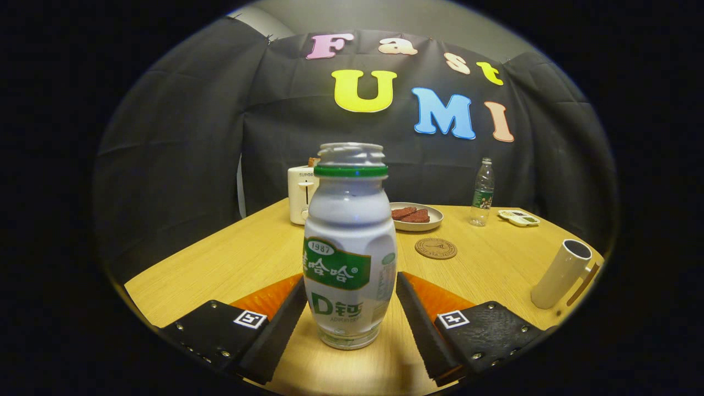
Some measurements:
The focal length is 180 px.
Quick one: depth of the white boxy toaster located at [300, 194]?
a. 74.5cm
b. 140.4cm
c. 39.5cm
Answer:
c. 39.5cm
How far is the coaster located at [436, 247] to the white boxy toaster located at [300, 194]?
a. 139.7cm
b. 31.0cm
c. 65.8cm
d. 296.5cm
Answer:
b. 31.0cm
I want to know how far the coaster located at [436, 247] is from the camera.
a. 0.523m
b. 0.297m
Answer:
b. 0.297m
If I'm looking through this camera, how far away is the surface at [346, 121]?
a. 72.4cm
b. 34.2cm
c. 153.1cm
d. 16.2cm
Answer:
a. 72.4cm
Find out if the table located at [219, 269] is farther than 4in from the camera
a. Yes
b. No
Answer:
a. Yes
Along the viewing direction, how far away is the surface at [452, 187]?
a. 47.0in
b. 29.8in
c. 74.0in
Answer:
b. 29.8in
